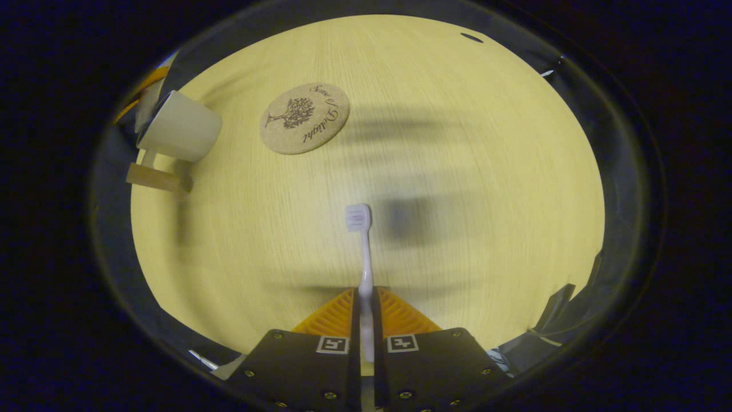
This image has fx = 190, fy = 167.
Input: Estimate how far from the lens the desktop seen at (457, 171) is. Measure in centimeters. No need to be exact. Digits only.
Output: 16
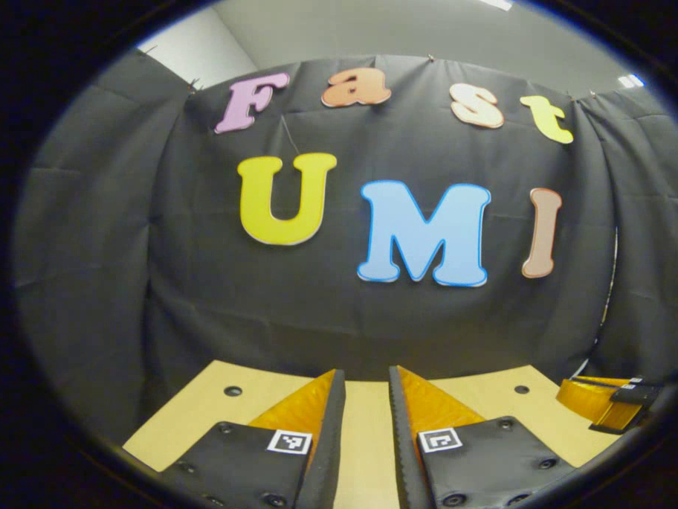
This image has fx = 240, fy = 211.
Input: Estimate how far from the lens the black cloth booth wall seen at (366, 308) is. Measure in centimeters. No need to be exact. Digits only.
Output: 65
